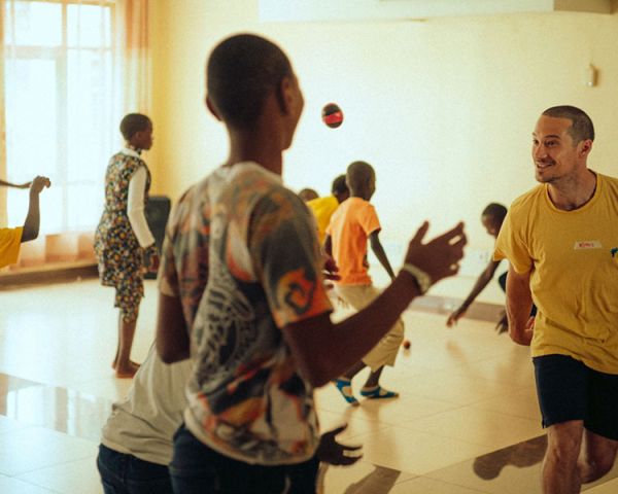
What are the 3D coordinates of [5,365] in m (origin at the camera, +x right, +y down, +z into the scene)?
(-2.03, 0.80, 7.51)

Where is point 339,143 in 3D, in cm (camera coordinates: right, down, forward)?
(29, -99, 1072)

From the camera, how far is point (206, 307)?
6.64 ft

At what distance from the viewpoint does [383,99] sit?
10.3m

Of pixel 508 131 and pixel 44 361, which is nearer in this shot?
pixel 44 361

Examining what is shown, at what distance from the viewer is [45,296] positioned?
10578mm

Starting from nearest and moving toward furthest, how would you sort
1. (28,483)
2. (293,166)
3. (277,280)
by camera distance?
(277,280) → (28,483) → (293,166)

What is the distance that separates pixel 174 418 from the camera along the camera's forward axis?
254 cm

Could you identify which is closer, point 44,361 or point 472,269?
point 44,361

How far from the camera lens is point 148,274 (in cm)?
1170

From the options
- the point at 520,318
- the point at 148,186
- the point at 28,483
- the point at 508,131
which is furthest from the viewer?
the point at 508,131

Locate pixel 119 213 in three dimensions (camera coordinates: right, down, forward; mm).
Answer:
(-1184, -210, 7043)

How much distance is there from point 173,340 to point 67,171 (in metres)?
9.59

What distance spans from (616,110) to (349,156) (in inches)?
110

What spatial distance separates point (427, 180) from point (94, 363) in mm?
3751

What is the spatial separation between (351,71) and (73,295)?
339 cm

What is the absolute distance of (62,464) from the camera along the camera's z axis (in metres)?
5.24

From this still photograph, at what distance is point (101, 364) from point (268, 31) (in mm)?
4907

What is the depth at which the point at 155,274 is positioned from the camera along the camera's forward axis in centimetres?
1170

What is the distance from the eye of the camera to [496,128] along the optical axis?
31.1 feet

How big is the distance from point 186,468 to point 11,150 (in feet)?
30.8

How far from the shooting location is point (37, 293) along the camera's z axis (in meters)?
10.7
